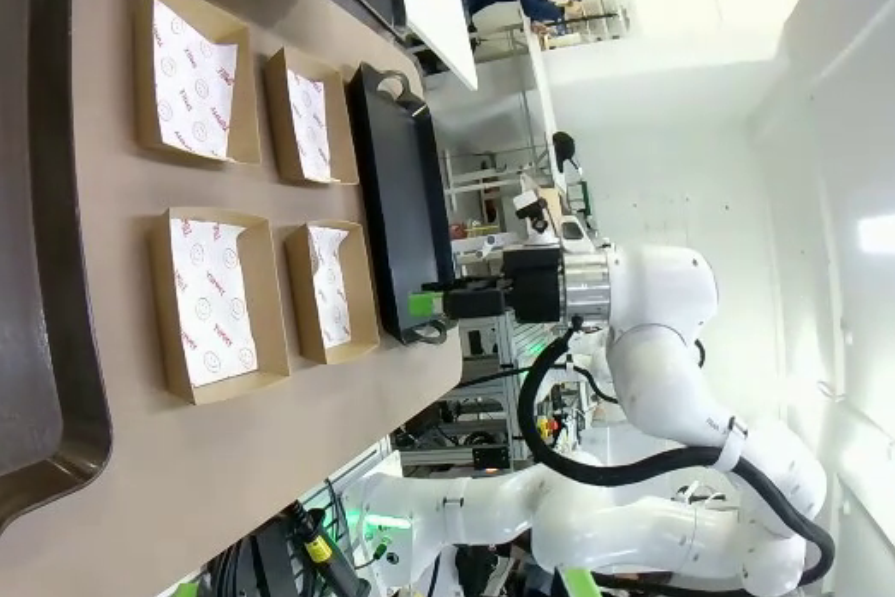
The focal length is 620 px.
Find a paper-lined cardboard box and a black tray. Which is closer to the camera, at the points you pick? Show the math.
Paper-lined cardboard box: pixel (257, 262), depth: about 52.5 cm
Black tray: pixel (394, 129), depth: about 88.8 cm
Comparison: 52.5 < 88.8
Closer: paper-lined cardboard box
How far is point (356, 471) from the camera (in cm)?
101.7
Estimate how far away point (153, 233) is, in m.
0.43
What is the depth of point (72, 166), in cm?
32.3
